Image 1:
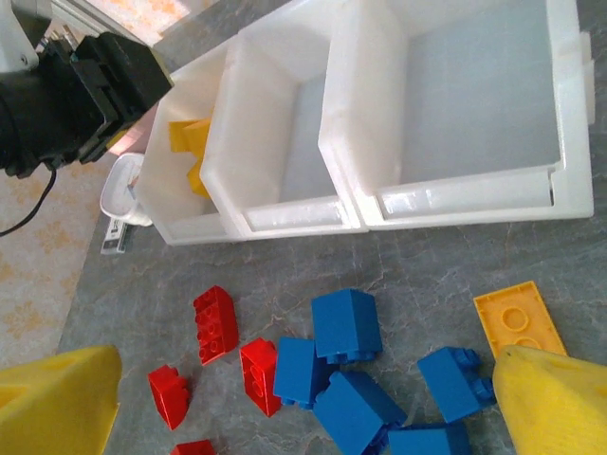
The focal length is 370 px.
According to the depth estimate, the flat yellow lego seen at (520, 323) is 19.2 centimeters from the camera.
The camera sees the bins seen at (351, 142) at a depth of 21.9 centimeters.
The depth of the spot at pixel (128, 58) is 26.5 centimeters.
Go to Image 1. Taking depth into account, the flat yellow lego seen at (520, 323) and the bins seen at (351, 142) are 13.4 centimeters apart.
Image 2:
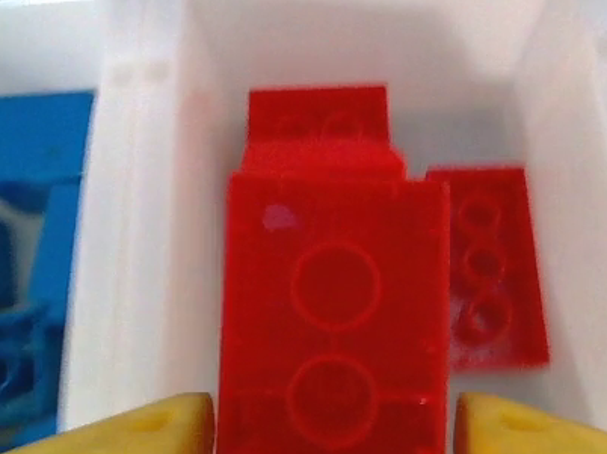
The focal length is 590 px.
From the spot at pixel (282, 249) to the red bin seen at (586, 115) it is 9.7 centimeters.
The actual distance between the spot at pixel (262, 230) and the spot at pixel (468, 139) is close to 15.0 centimeters.
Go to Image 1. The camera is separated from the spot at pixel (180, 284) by 41.0 centimeters.
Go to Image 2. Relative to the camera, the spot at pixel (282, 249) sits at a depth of 8.2 centimeters.
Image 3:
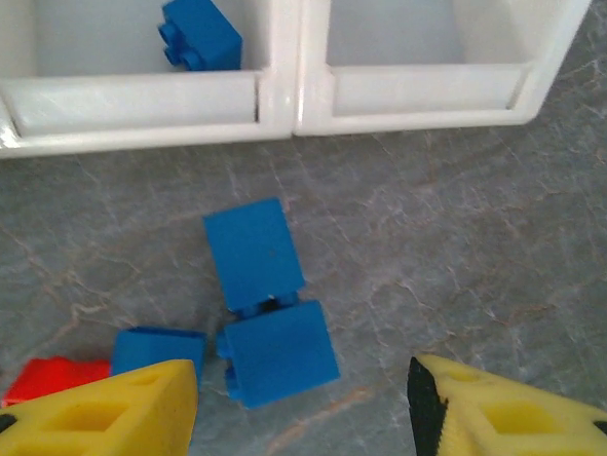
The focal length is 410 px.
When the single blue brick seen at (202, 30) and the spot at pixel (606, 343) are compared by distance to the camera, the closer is the single blue brick seen at (202, 30).
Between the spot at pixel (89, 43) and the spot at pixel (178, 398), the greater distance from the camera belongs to the spot at pixel (89, 43).
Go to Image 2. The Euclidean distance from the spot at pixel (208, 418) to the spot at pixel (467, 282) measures 10.8 centimeters.
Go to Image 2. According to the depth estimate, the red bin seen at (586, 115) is 13.9 centimeters from the camera.
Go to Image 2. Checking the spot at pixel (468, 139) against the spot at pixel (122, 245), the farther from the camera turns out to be the spot at pixel (468, 139).
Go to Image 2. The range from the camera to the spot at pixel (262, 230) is 8.3 centimeters.
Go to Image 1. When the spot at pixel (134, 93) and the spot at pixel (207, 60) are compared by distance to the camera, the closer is the spot at pixel (134, 93).
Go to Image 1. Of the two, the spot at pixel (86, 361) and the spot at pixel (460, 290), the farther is the spot at pixel (460, 290).
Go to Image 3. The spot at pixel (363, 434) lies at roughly 18.5 centimeters from the camera.
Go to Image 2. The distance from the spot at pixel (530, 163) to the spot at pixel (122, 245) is 12.6 centimeters.
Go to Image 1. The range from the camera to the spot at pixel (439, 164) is 25.5 centimeters.
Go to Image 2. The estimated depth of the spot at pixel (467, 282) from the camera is 17.8 centimeters.
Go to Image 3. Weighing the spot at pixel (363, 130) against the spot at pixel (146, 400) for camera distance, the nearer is the spot at pixel (146, 400).
